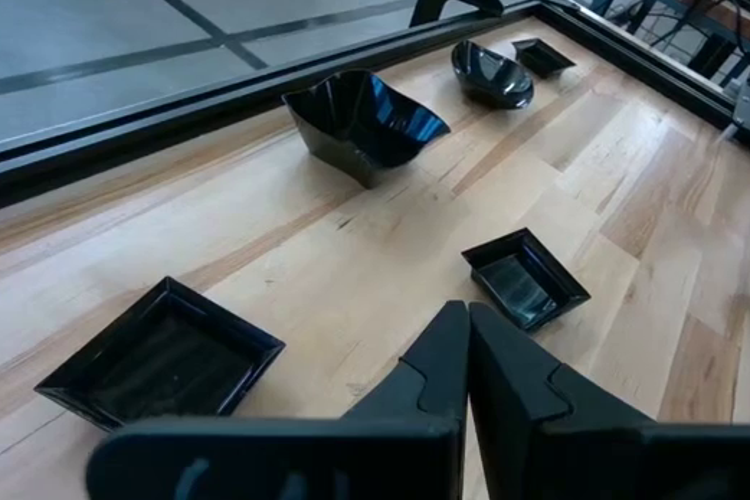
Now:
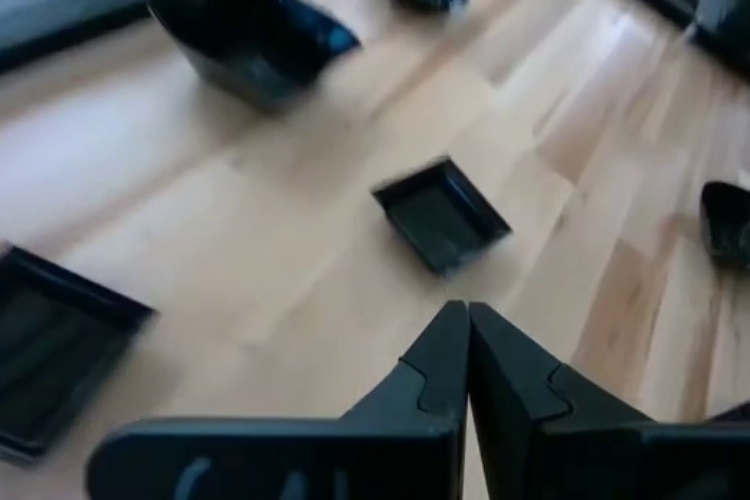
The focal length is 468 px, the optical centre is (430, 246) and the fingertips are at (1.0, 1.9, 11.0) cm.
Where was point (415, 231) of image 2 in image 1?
[500, 291]
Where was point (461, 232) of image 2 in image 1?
[540, 296]
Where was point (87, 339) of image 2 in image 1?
[222, 365]
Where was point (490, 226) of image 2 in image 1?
[567, 293]
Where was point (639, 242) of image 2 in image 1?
[708, 318]
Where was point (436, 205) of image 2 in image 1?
[516, 270]
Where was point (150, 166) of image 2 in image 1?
[270, 222]
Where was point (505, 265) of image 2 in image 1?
[584, 330]
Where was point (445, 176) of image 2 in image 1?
[523, 245]
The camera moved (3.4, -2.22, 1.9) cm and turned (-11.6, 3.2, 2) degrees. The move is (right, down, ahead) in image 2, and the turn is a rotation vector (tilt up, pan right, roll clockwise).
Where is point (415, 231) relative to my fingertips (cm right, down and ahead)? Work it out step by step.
In image 1: (500, 291)
Lens distortion: small
With the camera's turn undone = (500, 291) rotated by (11.6, -3.2, -2) degrees = (473, 194)
Shift in x = 473 - 415 = 58 px
Pixels from centre = 473 - 430 = 43 px
Depth = (focal length * move right - pixels from centre * move ahead) / shift = (468 * 3.4 - 43 * 1.9) / 58 = (1591.2 - 81.7) / 58 = 1509.5 / 58 = 26.0 cm
Right of the camera = (x - centre x) * depth / focal length = (415 - 430) * 26.0 / 468 = -0.8 cm
Down from the camera = (y - centre y) * depth / focal length = (231 - 246) * 26.0 / 468 = -0.8 cm
Offset = (right, down, depth) - fingertips = (-0.8, -0.8, 26.0) - (1.0, 1.9, 11.0) = (-1.8, -2.7, 15.0) cm
If I closed now, would that point be between the fingertips? no
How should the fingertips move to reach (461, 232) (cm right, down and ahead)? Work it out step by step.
In image 1: (540, 296)
Lens distortion: small
With the camera's turn undone = (540, 296) rotated by (11.6, -3.2, -2) degrees = (513, 198)
Shift in x = 513 - 461 = 52 px
Pixels from centre = 513 - 430 = 83 px
Depth = (focal length * move right - pixels from centre * move ahead) / shift = (468 * 3.4 - 83 * 1.9) / 52 = (1591.2 - 157.7) / 52 = 1433.5 / 52 = 27.6 cm
Right of the camera = (x - centre x) * depth / focal length = (461 - 430) * 27.6 / 468 = 1.8 cm
Down from the camera = (y - centre y) * depth / focal length = (232 - 246) * 27.6 / 468 = -0.8 cm
Offset = (right, down, depth) - fingertips = (1.8, -0.8, 27.6) - (1.0, 1.9, 11.0) = (0.8, -2.7, 16.6) cm
If I closed now, would that point be between the fingertips? no
